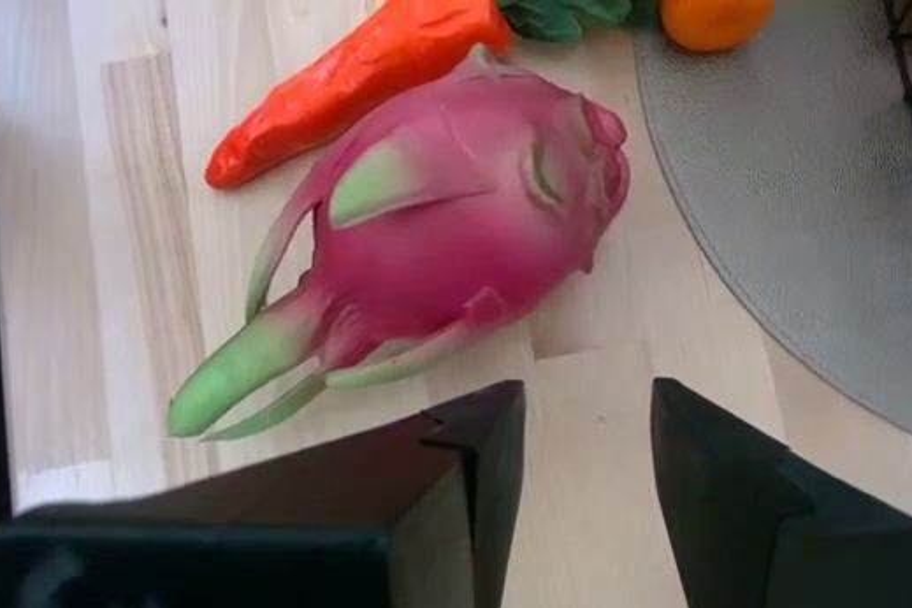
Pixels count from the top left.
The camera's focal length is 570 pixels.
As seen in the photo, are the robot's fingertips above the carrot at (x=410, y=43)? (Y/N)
N
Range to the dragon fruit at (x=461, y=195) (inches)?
6.0
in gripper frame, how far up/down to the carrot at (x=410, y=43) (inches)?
3.1 up
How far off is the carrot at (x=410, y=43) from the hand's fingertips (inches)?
6.9
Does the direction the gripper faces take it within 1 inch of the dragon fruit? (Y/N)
N
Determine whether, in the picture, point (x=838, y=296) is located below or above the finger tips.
above
